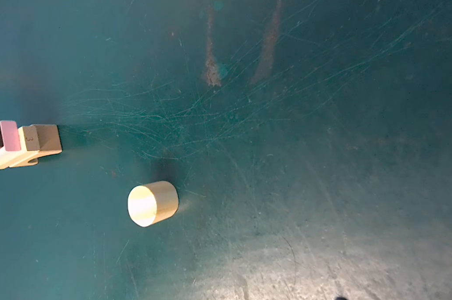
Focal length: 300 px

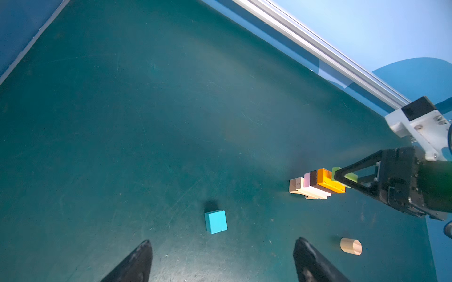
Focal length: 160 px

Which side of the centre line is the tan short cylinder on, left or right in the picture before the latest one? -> left
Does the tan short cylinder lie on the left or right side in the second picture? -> right
